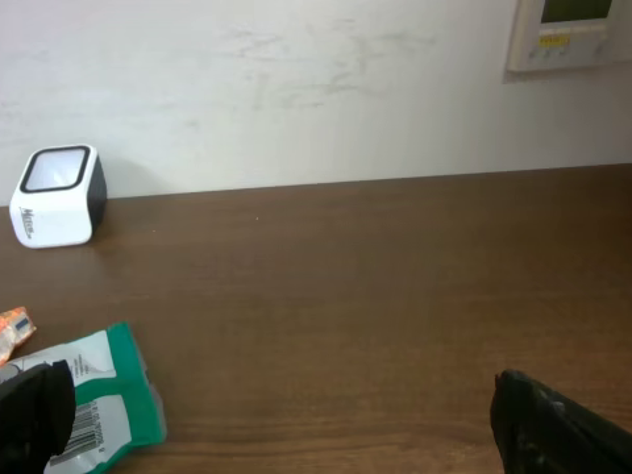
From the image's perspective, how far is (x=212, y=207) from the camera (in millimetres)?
576

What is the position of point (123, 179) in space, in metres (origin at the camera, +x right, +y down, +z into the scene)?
(-0.281, -0.084, 0.595)

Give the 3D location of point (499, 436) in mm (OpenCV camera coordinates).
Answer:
(39, 43, 96)

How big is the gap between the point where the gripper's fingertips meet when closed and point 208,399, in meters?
0.23

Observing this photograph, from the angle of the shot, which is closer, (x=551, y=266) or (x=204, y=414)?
(x=204, y=414)

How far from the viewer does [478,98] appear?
1.946 ft

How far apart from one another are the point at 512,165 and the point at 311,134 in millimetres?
299

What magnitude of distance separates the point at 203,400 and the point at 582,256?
0.40 m

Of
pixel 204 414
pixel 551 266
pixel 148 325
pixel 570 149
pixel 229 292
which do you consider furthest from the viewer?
pixel 570 149

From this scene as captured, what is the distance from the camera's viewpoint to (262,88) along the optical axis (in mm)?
554

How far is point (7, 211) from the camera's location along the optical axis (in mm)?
577

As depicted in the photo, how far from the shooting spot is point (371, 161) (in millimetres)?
625

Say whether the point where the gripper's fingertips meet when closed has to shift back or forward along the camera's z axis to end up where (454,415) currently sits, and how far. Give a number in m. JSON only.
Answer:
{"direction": "forward", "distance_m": 0.197}

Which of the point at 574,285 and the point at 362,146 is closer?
the point at 574,285

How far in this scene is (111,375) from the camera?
0.966 ft

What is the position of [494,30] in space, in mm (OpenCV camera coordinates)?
(219, -255, 550)

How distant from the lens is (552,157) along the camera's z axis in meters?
0.65

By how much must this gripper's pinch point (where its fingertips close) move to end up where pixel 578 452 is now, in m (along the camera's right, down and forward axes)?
(0.052, 0.000, -0.021)

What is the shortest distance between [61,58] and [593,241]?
0.66 meters

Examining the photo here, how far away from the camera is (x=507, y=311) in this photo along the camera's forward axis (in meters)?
0.39

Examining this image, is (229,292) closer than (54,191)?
Yes

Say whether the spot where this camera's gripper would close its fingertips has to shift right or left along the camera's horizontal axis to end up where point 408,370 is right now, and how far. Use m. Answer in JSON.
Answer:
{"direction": "right", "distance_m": 0.078}

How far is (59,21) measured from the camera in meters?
0.48

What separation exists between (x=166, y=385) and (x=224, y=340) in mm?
60

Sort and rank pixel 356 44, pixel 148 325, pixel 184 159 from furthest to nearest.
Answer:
1. pixel 184 159
2. pixel 356 44
3. pixel 148 325

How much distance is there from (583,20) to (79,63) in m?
0.62

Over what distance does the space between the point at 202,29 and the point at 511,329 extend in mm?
467
